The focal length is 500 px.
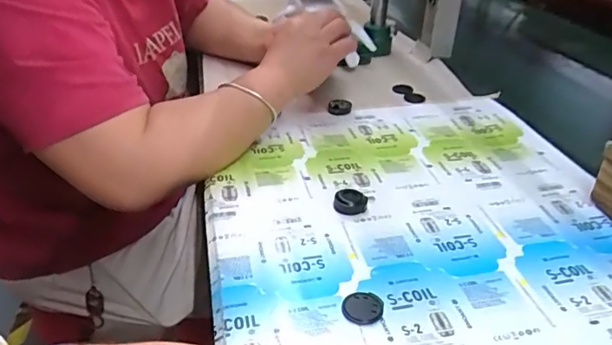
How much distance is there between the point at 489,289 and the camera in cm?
38.8

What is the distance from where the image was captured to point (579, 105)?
30.56 inches

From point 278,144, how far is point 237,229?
0.15 metres

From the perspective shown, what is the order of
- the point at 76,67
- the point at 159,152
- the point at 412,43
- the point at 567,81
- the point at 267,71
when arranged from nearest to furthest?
the point at 76,67, the point at 159,152, the point at 267,71, the point at 567,81, the point at 412,43

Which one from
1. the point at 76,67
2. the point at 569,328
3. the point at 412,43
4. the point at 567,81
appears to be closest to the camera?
the point at 569,328

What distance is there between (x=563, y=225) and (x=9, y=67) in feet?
1.66

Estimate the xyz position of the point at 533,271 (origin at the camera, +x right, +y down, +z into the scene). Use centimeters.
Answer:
(18.2, 7.9, 40.4)

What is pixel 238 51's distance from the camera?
2.604 ft

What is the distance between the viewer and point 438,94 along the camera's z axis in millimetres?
756

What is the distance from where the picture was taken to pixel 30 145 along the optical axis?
456 mm

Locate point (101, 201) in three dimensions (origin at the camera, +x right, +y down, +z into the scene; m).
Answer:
(-0.191, 0.027, 0.473)

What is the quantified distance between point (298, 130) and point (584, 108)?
0.48 metres

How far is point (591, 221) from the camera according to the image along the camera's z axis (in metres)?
0.46

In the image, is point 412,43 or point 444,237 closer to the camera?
point 444,237

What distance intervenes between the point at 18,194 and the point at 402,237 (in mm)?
459

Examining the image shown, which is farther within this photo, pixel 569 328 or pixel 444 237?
pixel 444 237

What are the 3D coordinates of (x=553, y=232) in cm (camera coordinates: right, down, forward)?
(22.1, 5.4, 45.1)

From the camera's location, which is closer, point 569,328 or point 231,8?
point 569,328

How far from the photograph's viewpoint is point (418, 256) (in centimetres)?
42.3

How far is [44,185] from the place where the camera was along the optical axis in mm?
601

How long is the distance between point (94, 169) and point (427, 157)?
0.34 m

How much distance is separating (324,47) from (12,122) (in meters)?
0.33

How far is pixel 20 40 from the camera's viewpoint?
0.43m
